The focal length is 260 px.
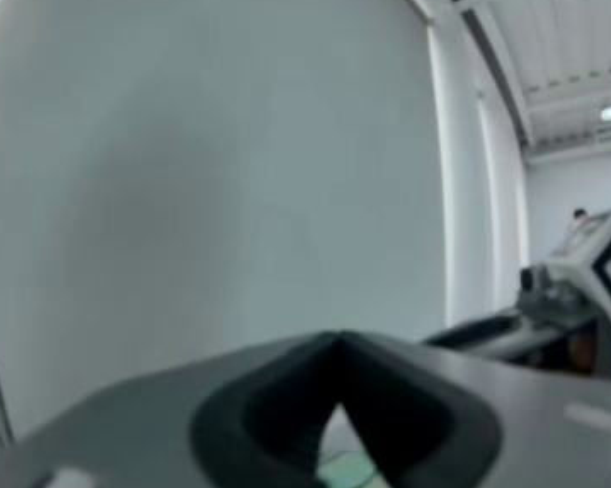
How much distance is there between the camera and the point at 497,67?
5.179 ft

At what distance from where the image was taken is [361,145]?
2.142 ft

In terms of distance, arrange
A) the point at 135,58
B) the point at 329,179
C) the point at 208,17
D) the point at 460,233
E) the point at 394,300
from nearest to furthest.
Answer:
the point at 135,58 → the point at 208,17 → the point at 329,179 → the point at 394,300 → the point at 460,233

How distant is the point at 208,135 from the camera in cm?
39.1

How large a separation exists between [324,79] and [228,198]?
40.4cm

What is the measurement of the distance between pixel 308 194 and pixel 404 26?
107.3 cm

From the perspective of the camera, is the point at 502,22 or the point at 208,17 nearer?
the point at 208,17

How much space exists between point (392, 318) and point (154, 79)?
31.67 inches

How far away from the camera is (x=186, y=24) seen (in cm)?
34.0

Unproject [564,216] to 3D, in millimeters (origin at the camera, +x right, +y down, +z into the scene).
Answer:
(3539, -243, 2497)

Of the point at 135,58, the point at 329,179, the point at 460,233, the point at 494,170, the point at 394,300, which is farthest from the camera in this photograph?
the point at 494,170

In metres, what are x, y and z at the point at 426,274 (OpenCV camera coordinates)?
(0.443, 0.123, 0.889)

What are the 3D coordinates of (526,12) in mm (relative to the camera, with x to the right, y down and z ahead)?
(1579, -1633, 967)

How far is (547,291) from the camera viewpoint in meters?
0.142

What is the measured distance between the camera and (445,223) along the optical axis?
102.9 cm

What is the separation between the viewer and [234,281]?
42.8 cm

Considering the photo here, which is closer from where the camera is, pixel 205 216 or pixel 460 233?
pixel 205 216

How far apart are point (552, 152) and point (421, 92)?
338.8 centimetres

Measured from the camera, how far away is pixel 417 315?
2.770ft

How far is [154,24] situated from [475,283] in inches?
51.16

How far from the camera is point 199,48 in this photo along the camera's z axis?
1.190 feet

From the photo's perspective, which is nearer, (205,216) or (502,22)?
(205,216)

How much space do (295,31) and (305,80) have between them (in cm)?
13.9
